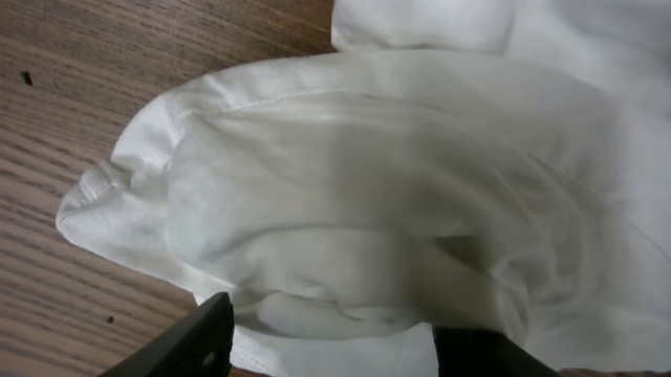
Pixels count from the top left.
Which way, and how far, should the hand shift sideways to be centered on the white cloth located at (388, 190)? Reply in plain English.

Laterally, the white cloth located at (388, 190) lies away from the gripper tips by 1.5 cm right.

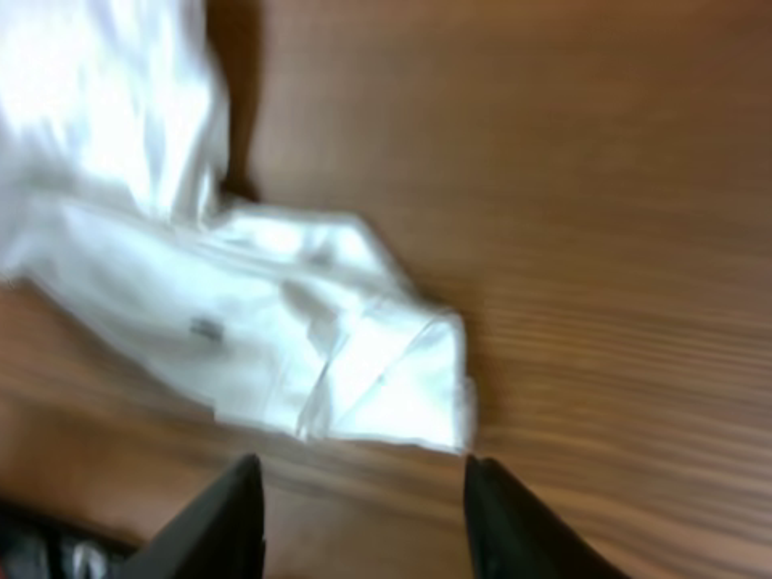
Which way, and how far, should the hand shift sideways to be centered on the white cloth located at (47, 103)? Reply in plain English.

Laterally, the white cloth located at (47, 103) lies away from the gripper tips by 21.1 cm left.

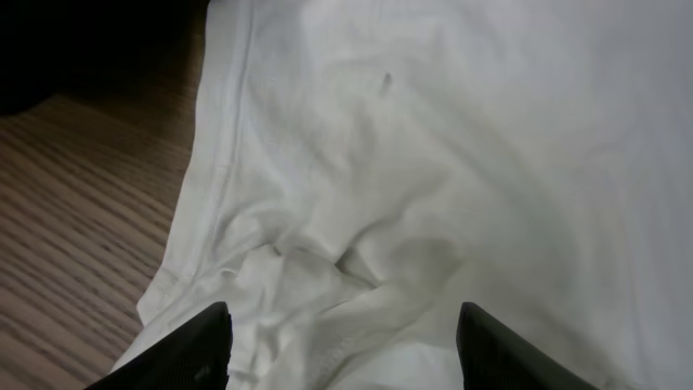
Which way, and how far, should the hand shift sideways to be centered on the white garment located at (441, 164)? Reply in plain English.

Laterally, the white garment located at (441, 164) lies away from the gripper tips by 4.3 cm right.

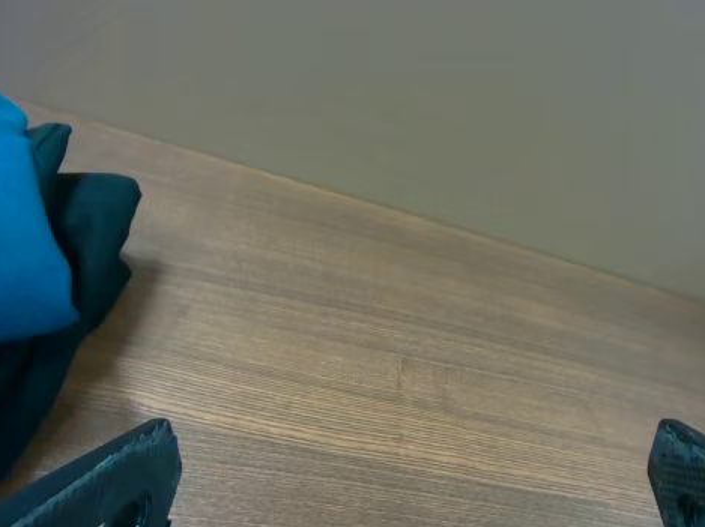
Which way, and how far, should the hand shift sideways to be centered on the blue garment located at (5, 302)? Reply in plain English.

Laterally, the blue garment located at (5, 302) lies away from the gripper tips by 17.2 cm left.

